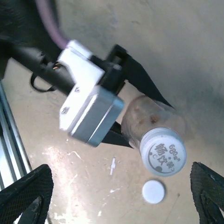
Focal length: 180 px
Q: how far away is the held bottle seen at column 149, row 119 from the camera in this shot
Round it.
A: 17 centimetres
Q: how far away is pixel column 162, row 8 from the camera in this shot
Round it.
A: 46 centimetres
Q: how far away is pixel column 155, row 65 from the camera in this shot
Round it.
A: 41 centimetres
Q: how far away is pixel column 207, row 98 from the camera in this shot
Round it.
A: 37 centimetres
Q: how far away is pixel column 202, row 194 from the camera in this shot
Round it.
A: 8 centimetres
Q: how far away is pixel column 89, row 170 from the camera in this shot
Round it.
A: 36 centimetres
